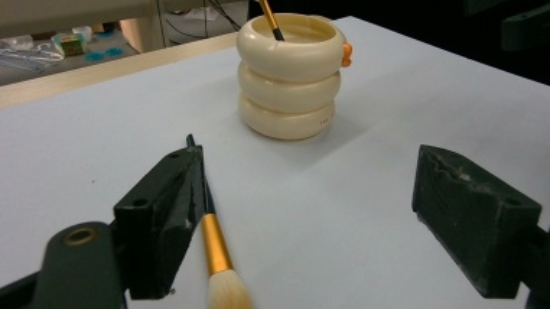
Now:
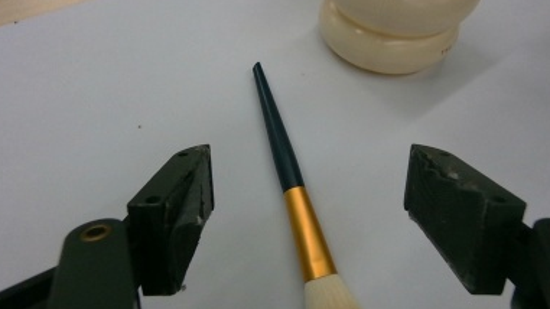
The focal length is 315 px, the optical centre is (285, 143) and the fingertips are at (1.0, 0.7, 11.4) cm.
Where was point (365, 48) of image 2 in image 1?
[269, 122]
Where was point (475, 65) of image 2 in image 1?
[352, 132]
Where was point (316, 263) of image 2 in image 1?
[218, 262]
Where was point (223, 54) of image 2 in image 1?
[163, 129]
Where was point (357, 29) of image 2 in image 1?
[264, 110]
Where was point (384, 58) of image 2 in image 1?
[283, 128]
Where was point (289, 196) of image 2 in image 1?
[204, 219]
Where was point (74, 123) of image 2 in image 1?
[37, 181]
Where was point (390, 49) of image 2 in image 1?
[286, 122]
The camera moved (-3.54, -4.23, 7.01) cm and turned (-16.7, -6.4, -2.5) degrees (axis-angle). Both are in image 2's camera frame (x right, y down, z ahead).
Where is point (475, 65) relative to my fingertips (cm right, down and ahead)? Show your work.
Same point in image 1: (352, 132)
Lens distortion: small
With the camera's turn undone = (352, 132) rotated by (16.7, 6.4, 2.5) degrees = (397, 38)
Disparity in x = 397 - 475 = -78 px
Pixels from centre = 397 - 285 = 112 px
Depth = (focal length · move right - pixels from centre · move ahead) / disparity = (315 · (-3.54) - 112 · 7.01) / (-78) = (-1115.1 - 785.12) / (-78) = -1900.22 / (-78) = 24.4 cm
Right of the camera ≈ 14.9 cm
Down from the camera ≈ -6.1 cm
From the fingertips = (right, down, depth) - fingertips = (14.9, -6.1, 24.4) - (1.0, 0.7, 11.4) = (13.9, -6.8, 13.0) cm
Between the fingers? no
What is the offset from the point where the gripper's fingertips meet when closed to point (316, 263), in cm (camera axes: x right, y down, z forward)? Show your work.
Same point in image 1: (218, 262)
Lens distortion: small
With the camera's turn undone = (218, 262) rotated by (16.7, 6.4, 2.5) degrees = (254, 162)
Disparity in y = 162 - 263 = -101 px
Pixels from centre = 162 - 143 = 19 px
Depth = (focal length · move down - pixels from centre · move ahead) / disparity = (315 · (-4.23) - 19 · 7.01) / (-101) = (-1332.45 - 133.19) / (-101) = -1465.64 / (-101) = 14.5 cm
Right of the camera = (x - centre x) · depth / focal length = (316 - 285) · 14.5 / 315 = 1.4 cm
Down from the camera = (y - centre y) · depth / focal length = (263 - 143) · 14.5 / 315 = 5.5 cm
From the fingertips = (right, down, depth) - fingertips = (1.4, 5.5, 14.5) - (1.0, 0.7, 11.4) = (0.4, 4.8, 3.1) cm
Between the fingers? no
